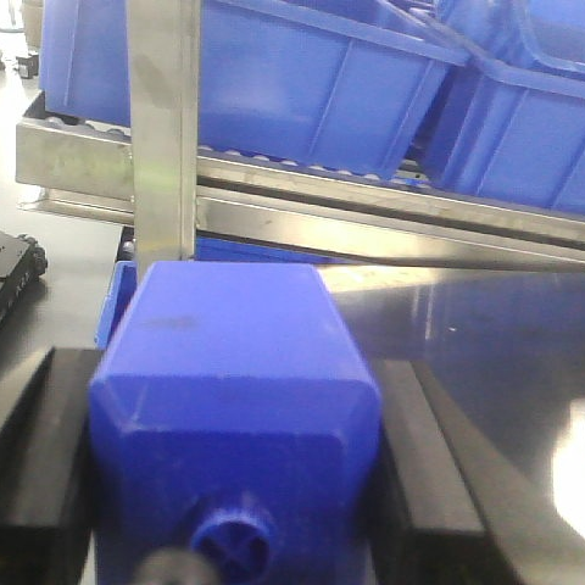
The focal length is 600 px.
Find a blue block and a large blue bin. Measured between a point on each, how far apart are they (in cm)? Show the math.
Blue block: pixel (234, 395), depth ≈ 8.2 cm
Large blue bin: pixel (329, 84), depth ≈ 68.0 cm
Gap across the image ≈ 25.2 cm
Depth gap = 68.0 - 8.2 = 59.8 cm
Distance = sqrt(gap across the image^2 + depth gap^2) = sqrt(25.2^2 + 59.8^2) = 64.9 cm
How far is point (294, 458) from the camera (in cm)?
8.1
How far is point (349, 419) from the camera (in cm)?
8.1
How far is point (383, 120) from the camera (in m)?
0.714
